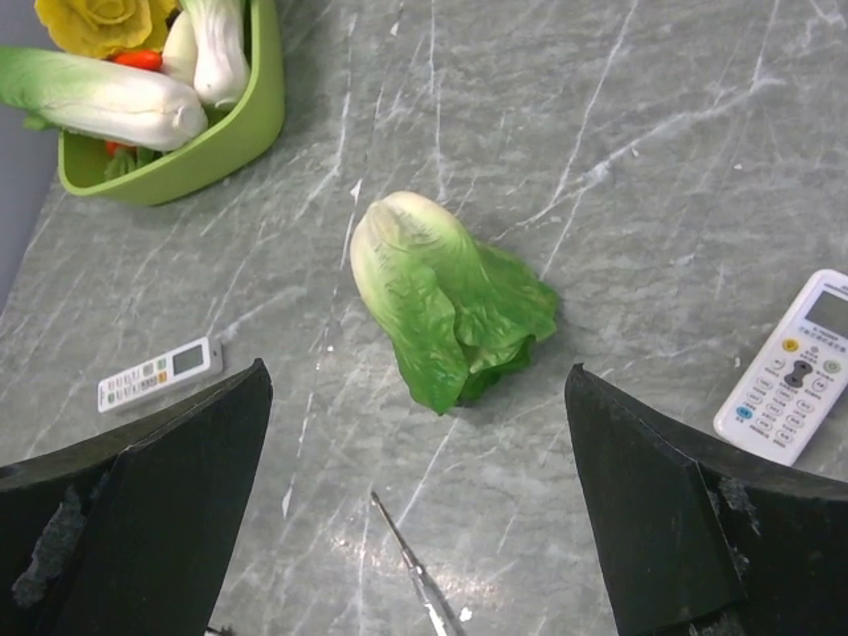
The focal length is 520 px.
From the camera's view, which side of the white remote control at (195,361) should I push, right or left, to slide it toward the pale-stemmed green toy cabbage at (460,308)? left
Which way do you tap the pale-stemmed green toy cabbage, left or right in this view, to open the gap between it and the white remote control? right
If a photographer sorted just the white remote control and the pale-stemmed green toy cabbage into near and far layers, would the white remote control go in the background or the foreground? the background
